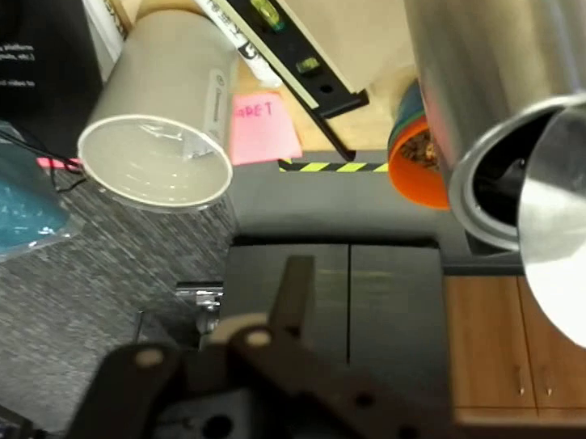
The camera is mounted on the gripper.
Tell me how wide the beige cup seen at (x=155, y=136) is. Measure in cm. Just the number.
8.5
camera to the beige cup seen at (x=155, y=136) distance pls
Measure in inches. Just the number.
17.7
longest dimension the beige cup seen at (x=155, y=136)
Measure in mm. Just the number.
142
